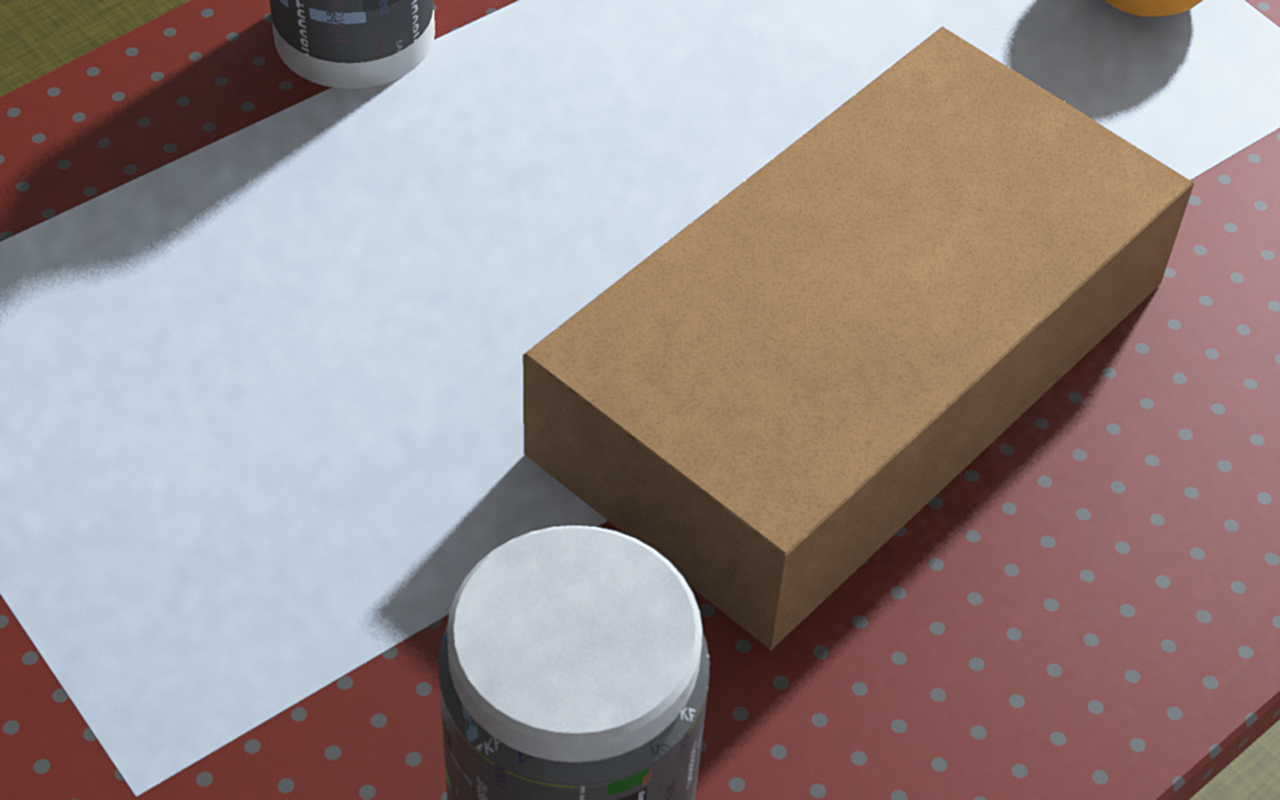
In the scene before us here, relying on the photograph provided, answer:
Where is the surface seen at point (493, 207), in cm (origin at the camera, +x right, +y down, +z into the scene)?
(-6.0, -7.9, 92.4)

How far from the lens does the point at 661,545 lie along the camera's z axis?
0.81 m

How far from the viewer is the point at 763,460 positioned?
2.539 ft

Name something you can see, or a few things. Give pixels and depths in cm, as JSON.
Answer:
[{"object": "box", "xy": [849, 328], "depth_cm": 81.2}]

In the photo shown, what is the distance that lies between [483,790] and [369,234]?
1.025ft

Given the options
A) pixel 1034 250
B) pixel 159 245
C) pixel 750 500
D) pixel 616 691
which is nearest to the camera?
pixel 616 691

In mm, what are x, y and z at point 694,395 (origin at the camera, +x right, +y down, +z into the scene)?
(19, -2, 790)

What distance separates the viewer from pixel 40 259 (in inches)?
35.36

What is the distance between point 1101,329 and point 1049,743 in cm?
18.3

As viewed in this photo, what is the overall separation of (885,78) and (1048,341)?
0.13 meters

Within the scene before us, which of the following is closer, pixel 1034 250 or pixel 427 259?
pixel 1034 250

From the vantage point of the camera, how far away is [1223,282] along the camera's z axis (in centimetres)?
91.4

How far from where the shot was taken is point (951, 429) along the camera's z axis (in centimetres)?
81.0

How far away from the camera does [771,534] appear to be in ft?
2.48

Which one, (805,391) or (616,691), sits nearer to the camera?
(616,691)

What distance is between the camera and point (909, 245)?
2.748 feet

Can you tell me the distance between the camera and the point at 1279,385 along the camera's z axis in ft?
2.89

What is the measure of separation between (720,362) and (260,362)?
18.9cm
